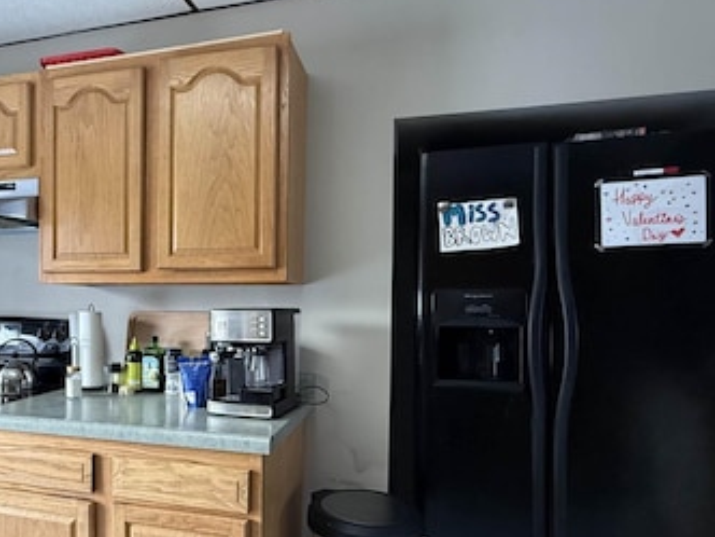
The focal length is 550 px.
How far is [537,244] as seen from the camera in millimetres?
1954

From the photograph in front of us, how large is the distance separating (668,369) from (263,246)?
1.29 m

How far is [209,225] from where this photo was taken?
1.85 metres

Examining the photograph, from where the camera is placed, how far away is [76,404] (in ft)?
5.66

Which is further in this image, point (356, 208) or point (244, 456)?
point (356, 208)

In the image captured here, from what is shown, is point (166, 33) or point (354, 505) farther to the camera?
point (166, 33)

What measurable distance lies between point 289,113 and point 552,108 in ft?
3.01

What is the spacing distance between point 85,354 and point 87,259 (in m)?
0.38

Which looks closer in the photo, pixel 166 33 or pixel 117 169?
pixel 117 169

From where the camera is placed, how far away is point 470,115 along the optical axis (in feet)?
7.14

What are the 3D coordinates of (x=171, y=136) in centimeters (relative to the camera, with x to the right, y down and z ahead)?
(-68, -46, 188)

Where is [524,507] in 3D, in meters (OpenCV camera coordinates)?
(0.51, 0.80, 1.92)

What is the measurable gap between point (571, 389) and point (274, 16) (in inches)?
68.0

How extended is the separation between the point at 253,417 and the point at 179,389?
1.47ft

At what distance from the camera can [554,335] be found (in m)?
1.95

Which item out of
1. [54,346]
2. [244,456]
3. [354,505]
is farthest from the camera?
[54,346]

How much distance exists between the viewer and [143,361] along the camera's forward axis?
6.65 ft

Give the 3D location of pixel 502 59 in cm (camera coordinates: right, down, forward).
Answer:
(46, -71, 214)

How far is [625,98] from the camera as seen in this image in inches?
83.0

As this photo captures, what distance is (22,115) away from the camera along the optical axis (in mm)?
1940

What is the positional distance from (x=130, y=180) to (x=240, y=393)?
0.87 meters

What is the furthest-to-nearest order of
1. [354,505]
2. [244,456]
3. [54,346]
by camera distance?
1. [54,346]
2. [354,505]
3. [244,456]

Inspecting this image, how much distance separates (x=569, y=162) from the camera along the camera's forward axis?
196cm
